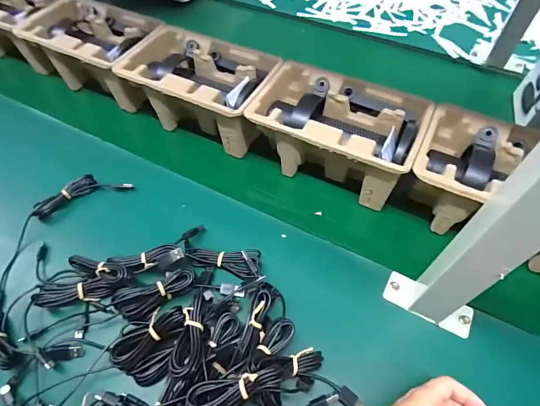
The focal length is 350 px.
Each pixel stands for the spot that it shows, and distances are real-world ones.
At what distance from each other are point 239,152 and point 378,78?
443 mm

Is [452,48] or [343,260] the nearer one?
[343,260]

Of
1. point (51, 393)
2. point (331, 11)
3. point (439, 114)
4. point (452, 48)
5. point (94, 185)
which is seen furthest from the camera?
point (331, 11)

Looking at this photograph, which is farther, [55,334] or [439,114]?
[439,114]

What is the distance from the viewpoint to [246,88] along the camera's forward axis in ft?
1.673

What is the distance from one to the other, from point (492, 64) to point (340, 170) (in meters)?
0.431

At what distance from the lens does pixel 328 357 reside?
425 millimetres

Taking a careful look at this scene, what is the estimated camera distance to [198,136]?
2.003ft

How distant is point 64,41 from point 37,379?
0.494 m

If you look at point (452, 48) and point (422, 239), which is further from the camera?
point (452, 48)

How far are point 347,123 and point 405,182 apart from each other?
0.385 ft

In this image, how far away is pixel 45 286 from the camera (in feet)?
1.373

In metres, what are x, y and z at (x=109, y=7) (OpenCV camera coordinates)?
(-0.290, -0.352, 0.622)

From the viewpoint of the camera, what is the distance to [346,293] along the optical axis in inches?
18.01

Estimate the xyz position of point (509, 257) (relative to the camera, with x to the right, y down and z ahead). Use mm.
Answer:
(188, 43, 270)

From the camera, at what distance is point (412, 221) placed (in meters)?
0.493

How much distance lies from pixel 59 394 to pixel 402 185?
48.5cm

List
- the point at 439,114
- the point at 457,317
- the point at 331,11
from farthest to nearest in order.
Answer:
the point at 331,11 → the point at 439,114 → the point at 457,317

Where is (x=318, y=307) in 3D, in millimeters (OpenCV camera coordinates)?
(63, 135, 448)

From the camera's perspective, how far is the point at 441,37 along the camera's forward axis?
0.738 metres

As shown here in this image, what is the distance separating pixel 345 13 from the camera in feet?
2.631

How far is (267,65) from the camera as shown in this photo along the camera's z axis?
53.3 centimetres
